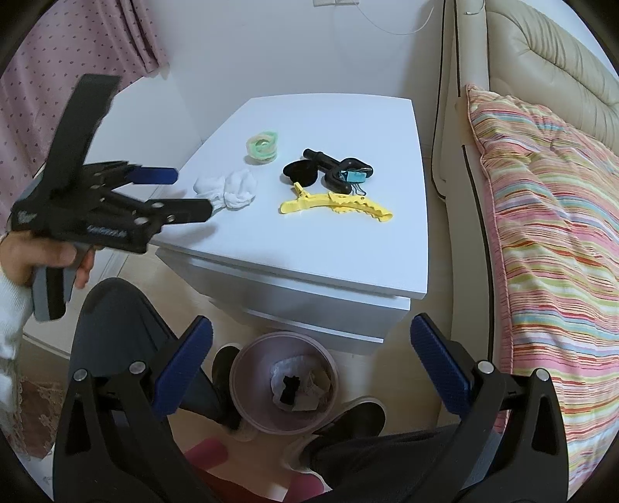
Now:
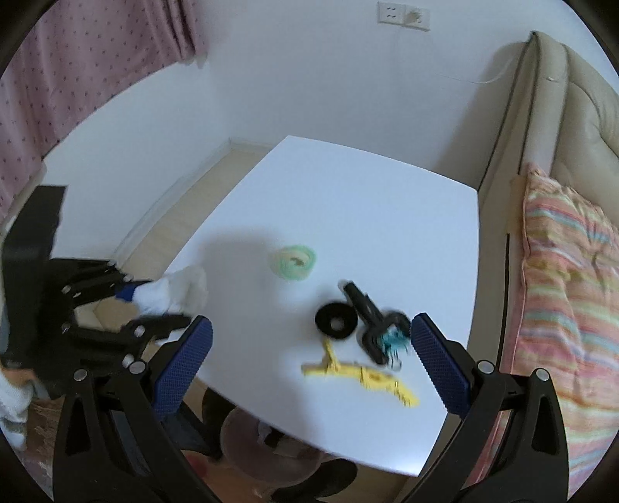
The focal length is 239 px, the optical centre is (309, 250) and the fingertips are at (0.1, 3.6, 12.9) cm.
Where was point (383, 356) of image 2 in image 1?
[346, 185]
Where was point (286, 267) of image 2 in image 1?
[255, 147]
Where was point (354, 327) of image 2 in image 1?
[317, 176]
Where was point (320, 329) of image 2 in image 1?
[288, 176]
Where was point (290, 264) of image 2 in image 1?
[258, 144]
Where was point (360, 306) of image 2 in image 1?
[319, 160]
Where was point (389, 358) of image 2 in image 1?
[352, 188]
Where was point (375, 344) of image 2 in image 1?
[337, 178]
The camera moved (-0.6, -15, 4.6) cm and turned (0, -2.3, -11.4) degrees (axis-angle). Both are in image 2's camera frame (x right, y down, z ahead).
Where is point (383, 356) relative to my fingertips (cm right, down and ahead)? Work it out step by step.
Same point in image 1: (346, 185)
Lens distortion: too large to triangulate
Depth ≈ 18.5 cm
Right of the camera ≈ 6.4 cm
Down from the camera ≈ 9.1 cm
From the fingertips = (right, down, depth) - fingertips = (6.4, 9.1, 18.5) - (0.1, 3.6, 12.9) = (6.3, 5.5, 5.6) cm
Between the fingers? no
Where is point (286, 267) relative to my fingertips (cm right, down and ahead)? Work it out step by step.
Same point in image 1: (255, 147)
Lens distortion: too large to triangulate
Depth ≈ 22.2 cm
Right of the camera = (x - centre x) · depth / focal length = (286 - 309) · 22.2 / 239 = -2.1 cm
Down from the camera = (y - centre y) · depth / focal length = (267 - 250) · 22.2 / 239 = 1.6 cm
From the fingertips = (right, down, depth) - fingertips = (-2.1, 1.6, 22.2) - (0.1, 3.6, 12.9) = (-2.2, -2.0, 9.3) cm
Between the fingers? no
